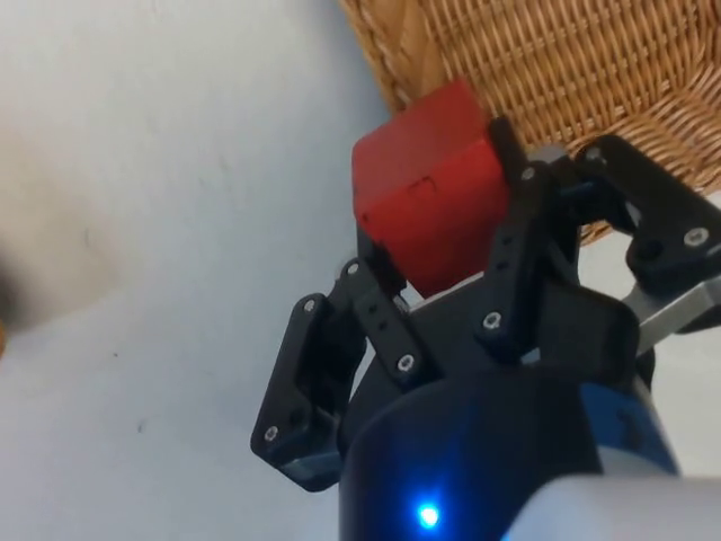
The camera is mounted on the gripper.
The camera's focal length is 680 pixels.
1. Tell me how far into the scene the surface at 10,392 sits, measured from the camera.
Roughly 49.2 cm.
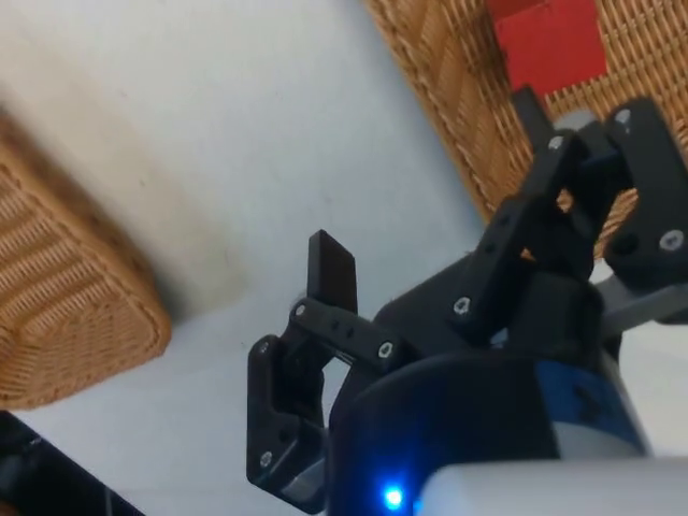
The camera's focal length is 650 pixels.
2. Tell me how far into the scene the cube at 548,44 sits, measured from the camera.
Roughly 34.2 cm.
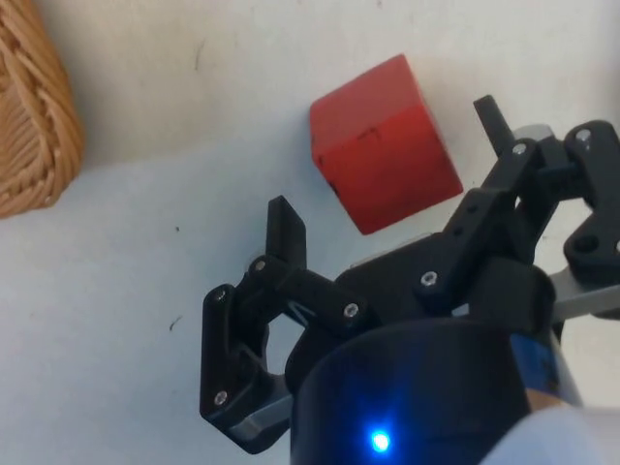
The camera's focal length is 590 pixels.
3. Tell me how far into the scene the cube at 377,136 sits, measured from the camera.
Roughly 23.1 cm.
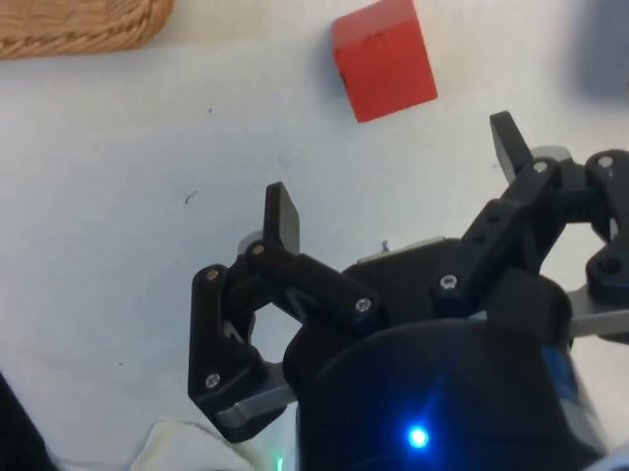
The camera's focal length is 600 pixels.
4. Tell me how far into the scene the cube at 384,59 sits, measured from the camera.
Roughly 32.9 cm.
